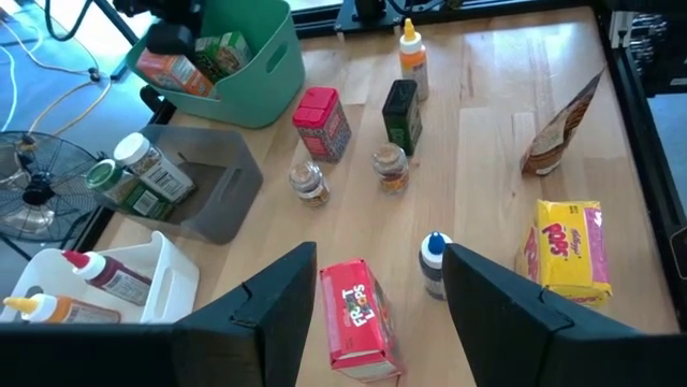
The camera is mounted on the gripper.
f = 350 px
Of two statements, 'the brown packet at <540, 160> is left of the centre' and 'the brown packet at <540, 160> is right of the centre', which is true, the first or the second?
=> The second.
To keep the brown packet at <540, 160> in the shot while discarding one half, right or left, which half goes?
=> Left.
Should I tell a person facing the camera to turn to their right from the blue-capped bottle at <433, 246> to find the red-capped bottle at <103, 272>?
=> Yes.
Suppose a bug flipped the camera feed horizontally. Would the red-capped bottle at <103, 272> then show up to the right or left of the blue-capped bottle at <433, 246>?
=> Right.
